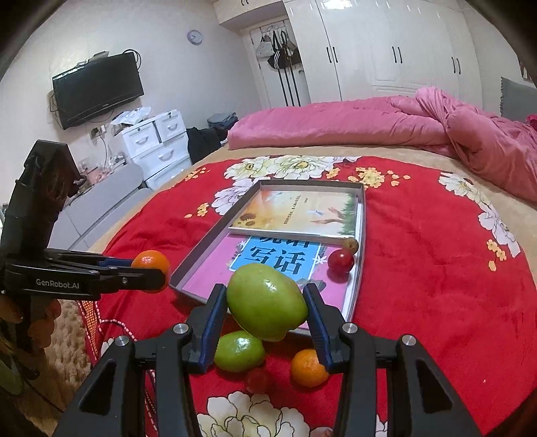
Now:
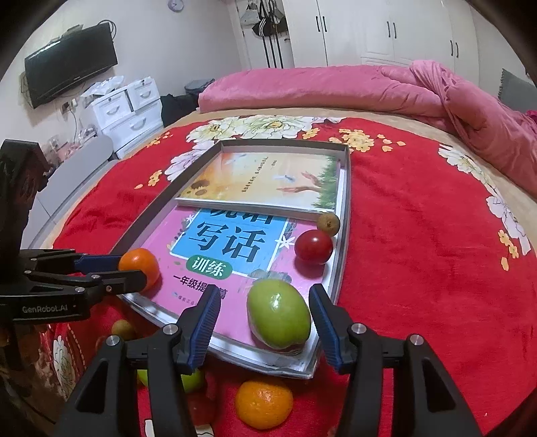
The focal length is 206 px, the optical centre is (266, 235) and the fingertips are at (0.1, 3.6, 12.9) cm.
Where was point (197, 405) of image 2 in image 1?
[258, 376]
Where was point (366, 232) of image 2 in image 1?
[377, 250]
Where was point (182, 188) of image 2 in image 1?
[232, 219]
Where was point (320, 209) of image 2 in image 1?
[344, 236]
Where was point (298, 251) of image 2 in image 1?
[329, 265]
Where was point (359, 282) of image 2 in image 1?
[373, 285]
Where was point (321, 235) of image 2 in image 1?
[346, 252]
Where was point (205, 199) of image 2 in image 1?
[255, 229]
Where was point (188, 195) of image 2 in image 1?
[240, 225]
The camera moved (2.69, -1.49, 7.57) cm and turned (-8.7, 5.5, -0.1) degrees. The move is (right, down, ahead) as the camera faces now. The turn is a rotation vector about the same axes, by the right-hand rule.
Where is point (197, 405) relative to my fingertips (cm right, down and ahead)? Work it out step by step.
In image 1: (258, 376)
Lens distortion: too large to triangulate
Estimated depth ≈ 10.9 cm
Right of the camera ≈ -5.2 cm
Down from the camera ≈ 12.7 cm
Offset = (right, down, depth) - fingertips = (-5.2, 12.7, 10.9) - (0.1, 3.6, 12.9) = (-5.3, 9.1, -2.0) cm
Between the fingers? no
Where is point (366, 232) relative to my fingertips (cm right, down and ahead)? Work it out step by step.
In image 1: (377, 250)
Lens distortion: too large to triangulate
Estimated depth ≈ 19.0 cm
Right of the camera ≈ 10.1 cm
Down from the camera ≈ -0.3 cm
Offset = (right, down, depth) - fingertips = (10.1, -0.3, 19.0) - (0.1, 3.6, 12.9) = (10.0, -3.9, 6.1) cm
Between the fingers? no
